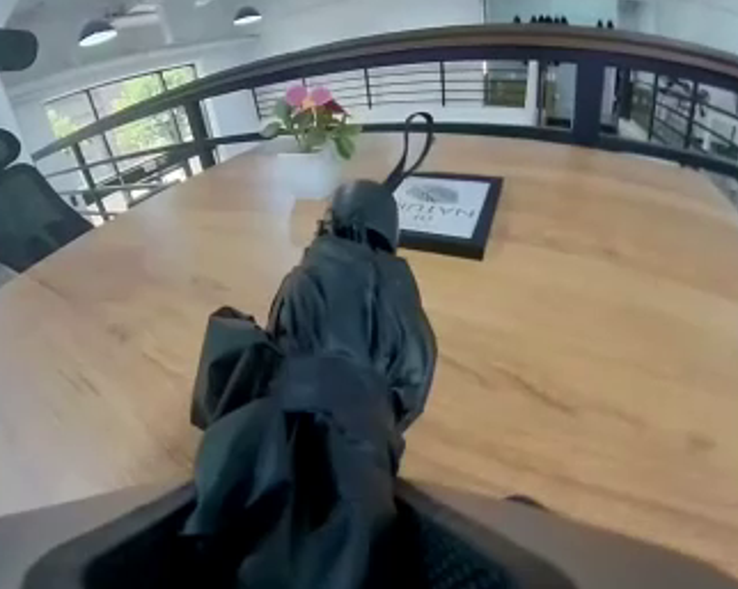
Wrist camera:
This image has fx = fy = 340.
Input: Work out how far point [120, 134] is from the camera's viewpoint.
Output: 3.94 m.
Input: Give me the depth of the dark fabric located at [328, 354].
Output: It's roughly 0.11 m from the lens.
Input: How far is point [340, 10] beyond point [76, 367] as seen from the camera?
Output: 4.53 m behind.
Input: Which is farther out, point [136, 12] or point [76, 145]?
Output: I think point [136, 12].
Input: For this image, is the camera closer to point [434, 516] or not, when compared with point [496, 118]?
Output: Yes.
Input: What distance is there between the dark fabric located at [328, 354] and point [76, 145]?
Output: Roughly 2.54 m.
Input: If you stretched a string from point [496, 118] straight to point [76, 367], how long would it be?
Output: Roughly 5.63 m.
